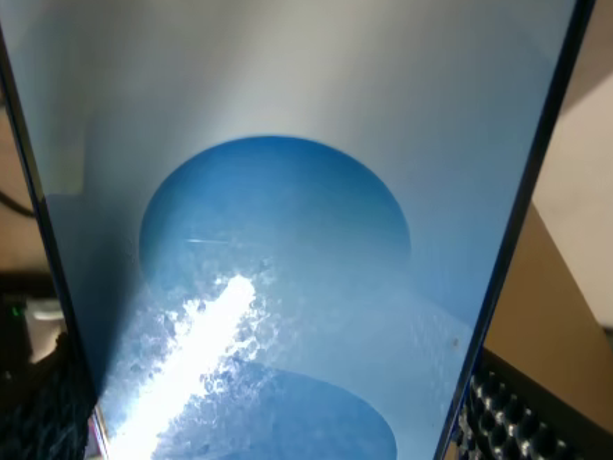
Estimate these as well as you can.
[INFO] vertical error from the gripper axis to the phone, wrist view (m; count down as positive): -0.056
[INFO] the phone lateral offset from jaws (m; count right as positive): +0.002
[INFO] the phone depth estimate (m): 0.067
